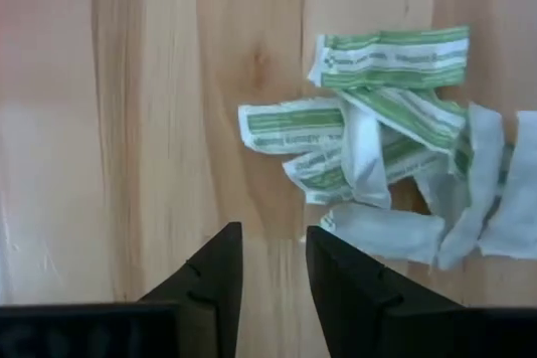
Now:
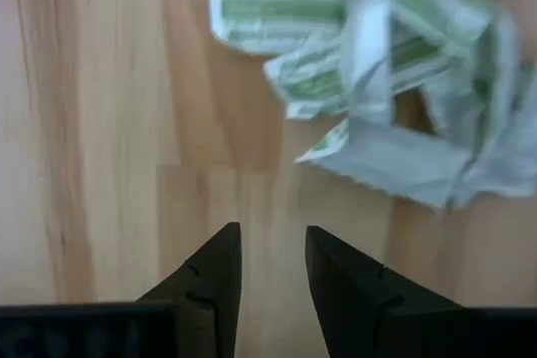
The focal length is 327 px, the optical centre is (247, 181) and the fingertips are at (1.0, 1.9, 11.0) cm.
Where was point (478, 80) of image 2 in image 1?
[460, 165]
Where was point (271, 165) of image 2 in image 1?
[295, 237]
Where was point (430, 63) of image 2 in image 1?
[416, 157]
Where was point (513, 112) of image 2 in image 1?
[501, 185]
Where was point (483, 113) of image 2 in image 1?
[466, 190]
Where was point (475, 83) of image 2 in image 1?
[456, 168]
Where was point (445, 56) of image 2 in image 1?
[429, 151]
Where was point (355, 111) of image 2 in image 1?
[358, 199]
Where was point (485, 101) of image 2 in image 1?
[465, 180]
